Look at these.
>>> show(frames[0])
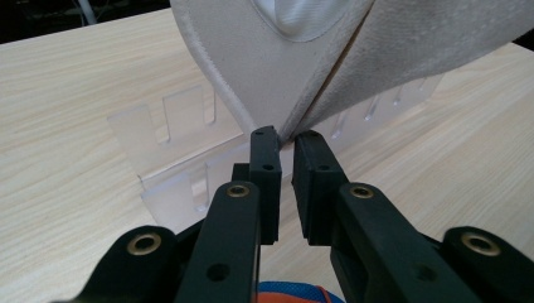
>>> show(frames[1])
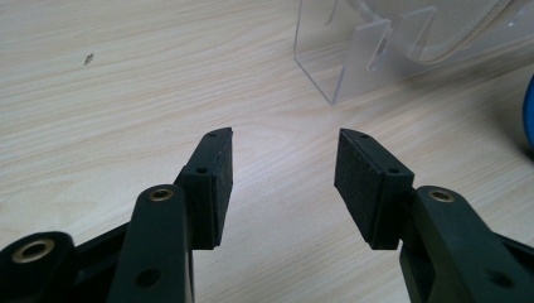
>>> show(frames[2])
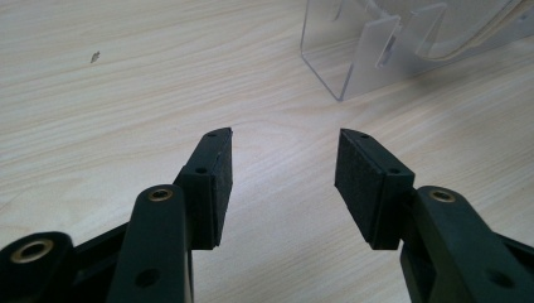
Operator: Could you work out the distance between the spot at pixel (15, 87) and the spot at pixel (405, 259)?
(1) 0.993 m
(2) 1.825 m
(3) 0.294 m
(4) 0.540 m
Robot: (3) 0.294 m
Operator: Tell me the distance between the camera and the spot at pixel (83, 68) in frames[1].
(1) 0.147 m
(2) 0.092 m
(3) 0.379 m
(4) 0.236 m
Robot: (4) 0.236 m
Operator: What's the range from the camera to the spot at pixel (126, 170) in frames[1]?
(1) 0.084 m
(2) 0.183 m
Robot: (2) 0.183 m
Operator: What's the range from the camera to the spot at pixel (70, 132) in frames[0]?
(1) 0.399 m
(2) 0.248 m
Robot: (2) 0.248 m
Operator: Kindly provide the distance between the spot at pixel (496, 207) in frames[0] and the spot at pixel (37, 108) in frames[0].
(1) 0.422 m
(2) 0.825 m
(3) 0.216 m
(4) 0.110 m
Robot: (1) 0.422 m
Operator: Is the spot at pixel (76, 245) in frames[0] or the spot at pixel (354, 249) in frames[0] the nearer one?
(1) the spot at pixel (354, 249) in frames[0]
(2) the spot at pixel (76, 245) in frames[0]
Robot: (1) the spot at pixel (354, 249) in frames[0]
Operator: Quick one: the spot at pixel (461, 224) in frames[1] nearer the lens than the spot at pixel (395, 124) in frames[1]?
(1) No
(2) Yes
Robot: (2) Yes
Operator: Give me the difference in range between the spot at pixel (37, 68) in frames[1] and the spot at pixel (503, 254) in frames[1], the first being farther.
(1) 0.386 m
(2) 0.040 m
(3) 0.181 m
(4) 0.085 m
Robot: (3) 0.181 m
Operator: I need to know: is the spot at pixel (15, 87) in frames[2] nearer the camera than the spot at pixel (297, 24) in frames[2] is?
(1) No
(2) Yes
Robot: (2) Yes
